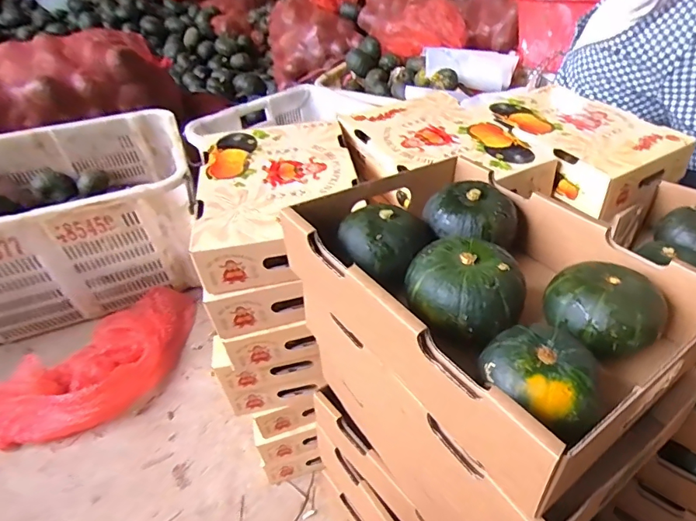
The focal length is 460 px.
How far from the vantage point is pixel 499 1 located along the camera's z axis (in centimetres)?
157.6

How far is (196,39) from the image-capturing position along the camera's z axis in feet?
7.726

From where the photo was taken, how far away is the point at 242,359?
66.4cm

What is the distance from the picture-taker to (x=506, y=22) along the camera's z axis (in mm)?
1580

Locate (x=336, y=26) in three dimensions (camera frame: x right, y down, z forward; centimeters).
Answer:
(-2.8, -92.5, 188.7)

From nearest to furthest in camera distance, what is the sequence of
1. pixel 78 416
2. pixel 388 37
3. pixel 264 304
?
pixel 264 304 → pixel 78 416 → pixel 388 37

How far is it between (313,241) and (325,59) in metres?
1.693

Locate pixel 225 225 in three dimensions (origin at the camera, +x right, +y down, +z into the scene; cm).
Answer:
(-14.7, -4.3, 60.5)

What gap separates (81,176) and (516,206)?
49.27 inches

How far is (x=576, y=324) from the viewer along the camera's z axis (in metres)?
0.315

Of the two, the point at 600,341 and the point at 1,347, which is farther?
the point at 1,347

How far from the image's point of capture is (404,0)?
1805 mm

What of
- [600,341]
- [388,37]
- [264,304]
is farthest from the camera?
[388,37]

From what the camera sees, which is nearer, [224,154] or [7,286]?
[224,154]

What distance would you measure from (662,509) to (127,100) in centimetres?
166.1

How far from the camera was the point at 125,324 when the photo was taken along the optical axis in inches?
45.21

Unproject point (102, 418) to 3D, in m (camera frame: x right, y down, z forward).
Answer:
(-0.481, 0.318, 0.993)

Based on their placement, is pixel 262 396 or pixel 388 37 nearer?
pixel 262 396

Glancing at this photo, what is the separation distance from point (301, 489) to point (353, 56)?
1.336 meters

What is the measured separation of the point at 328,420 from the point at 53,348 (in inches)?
33.61

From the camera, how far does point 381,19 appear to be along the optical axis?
1864 millimetres

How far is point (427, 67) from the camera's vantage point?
4.792ft

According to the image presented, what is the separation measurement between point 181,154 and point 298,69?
36.07 inches
